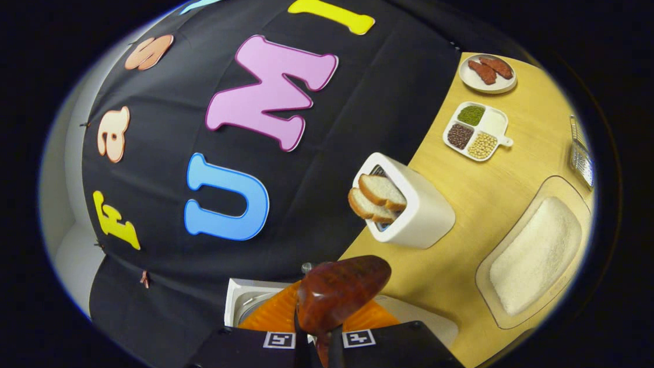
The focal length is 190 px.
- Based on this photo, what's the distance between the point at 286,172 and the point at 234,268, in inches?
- 19.3 inches.
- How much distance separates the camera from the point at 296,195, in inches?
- 22.1 inches.
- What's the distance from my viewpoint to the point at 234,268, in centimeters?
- 60.5 centimeters.
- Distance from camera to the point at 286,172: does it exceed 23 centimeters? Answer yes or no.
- Yes.
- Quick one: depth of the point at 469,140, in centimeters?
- 33.9 centimeters.
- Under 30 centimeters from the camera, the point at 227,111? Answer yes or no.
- No.
